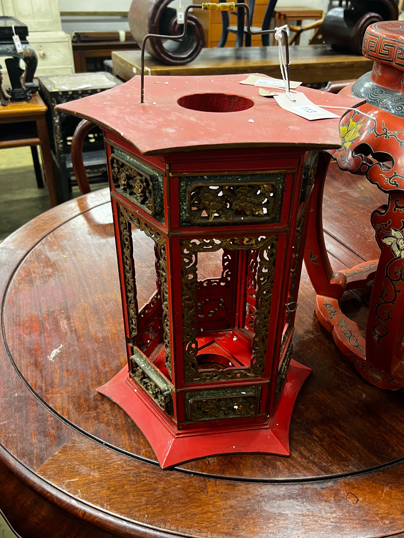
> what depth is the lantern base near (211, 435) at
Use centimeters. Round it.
86 centimeters
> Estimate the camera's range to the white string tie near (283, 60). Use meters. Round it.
0.82 meters
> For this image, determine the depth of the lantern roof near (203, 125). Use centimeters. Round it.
71 centimeters
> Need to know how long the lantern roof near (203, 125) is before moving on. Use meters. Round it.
0.32 meters
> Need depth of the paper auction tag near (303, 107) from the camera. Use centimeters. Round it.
76 centimeters
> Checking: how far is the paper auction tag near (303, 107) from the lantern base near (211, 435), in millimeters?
404 millimeters
